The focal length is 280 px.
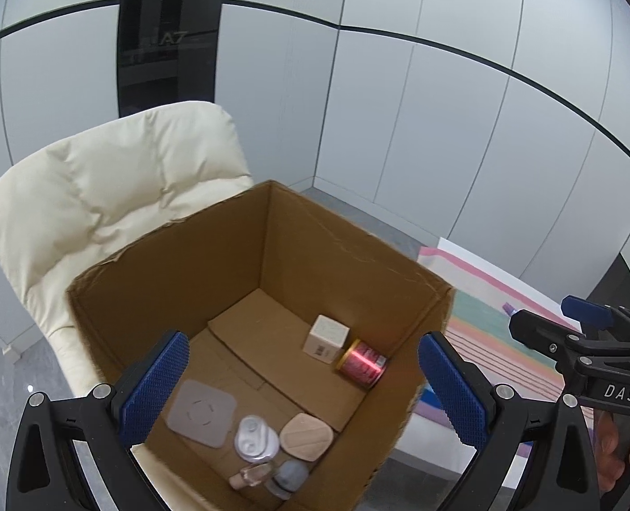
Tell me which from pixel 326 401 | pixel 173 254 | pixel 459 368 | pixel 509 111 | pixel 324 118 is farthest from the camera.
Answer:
pixel 324 118

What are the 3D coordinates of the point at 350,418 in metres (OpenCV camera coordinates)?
(0.053, 0.230, 0.336)

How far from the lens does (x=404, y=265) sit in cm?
30.3

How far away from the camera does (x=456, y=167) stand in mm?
1144

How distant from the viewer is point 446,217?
129.5 cm

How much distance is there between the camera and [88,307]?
19.2cm

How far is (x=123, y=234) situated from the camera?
0.383m

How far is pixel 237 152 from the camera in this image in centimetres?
50.4

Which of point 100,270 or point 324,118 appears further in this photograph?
point 324,118

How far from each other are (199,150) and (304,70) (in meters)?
0.983

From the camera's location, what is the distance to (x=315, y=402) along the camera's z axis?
35.0 cm

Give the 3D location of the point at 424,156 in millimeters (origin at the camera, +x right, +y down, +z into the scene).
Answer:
(547, -488, 1222)

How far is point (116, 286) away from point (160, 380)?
199mm

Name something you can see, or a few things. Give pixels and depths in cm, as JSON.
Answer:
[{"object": "red can", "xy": [361, 362], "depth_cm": 36.3}, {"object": "tan rounded-square case", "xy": [307, 437], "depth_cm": 29.6}, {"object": "small white carton", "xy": [327, 337], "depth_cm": 38.1}, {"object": "open cardboard box", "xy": [198, 274], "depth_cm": 32.7}, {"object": "cream padded armchair", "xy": [95, 194], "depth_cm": 32.2}, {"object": "small grey-blue jar", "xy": [290, 477], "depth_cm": 25.2}]

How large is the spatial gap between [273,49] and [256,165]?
1.832ft

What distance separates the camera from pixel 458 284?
53.9cm

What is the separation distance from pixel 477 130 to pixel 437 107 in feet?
0.712

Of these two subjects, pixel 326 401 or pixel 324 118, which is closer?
pixel 326 401
